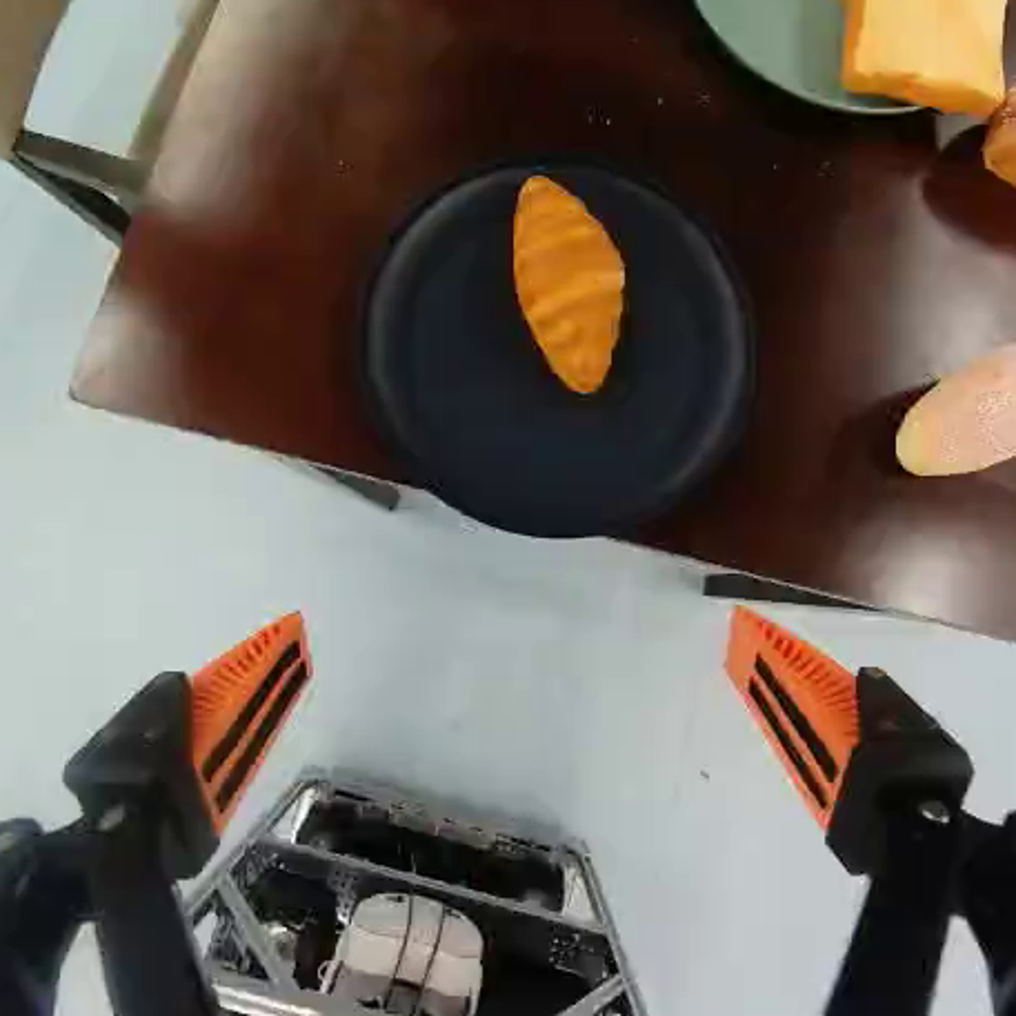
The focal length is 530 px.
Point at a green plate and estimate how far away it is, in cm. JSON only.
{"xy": [752, 27], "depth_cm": 37.7}
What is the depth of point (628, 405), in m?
0.342
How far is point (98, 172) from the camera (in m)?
0.492
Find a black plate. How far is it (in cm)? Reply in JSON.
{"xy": [441, 421], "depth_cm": 33.6}
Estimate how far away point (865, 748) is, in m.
0.111
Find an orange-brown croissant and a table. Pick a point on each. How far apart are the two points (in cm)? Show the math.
Orange-brown croissant: at (568, 287), depth ~ 30.4 cm
Table: at (263, 256), depth ~ 34.9 cm
Offset across the image ~ 20.0 cm
Depth offset = 34.9 - 30.4 = 4.5 cm
Straight-line distance = sqrt(offset across the image**2 + depth offset**2) = sqrt(20.0**2 + 4.5**2) = 20.5 cm
